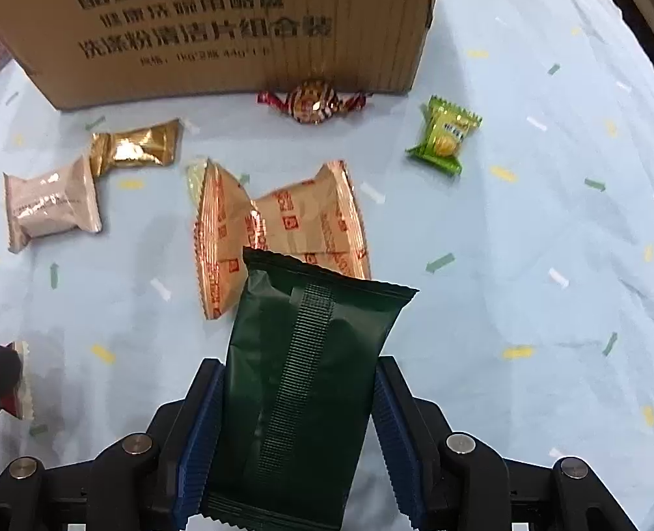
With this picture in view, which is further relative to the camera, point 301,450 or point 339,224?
point 339,224

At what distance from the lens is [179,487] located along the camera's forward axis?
6.4cm

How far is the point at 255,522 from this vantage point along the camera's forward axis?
10.8 cm

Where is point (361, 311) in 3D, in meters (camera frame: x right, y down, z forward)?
(0.010, 0.013, 0.116)

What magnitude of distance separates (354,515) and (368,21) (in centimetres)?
22.8

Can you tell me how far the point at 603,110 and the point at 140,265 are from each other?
31.5 cm

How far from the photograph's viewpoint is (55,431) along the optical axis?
16.7cm

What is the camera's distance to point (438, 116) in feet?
0.660

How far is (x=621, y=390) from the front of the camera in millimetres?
173

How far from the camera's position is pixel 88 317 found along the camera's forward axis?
184 millimetres

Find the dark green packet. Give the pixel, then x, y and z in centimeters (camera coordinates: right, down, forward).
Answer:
(302, 384), at (-0.7, 3.4, 11.2)

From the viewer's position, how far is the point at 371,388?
114mm

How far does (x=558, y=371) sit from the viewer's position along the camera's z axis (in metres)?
0.177

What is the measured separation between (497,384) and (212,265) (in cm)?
14.3

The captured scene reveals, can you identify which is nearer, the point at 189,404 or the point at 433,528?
the point at 433,528

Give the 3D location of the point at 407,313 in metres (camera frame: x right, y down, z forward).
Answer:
(0.038, 0.022, 0.186)

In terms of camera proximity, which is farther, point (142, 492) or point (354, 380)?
point (354, 380)

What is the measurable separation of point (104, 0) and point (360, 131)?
0.495 feet
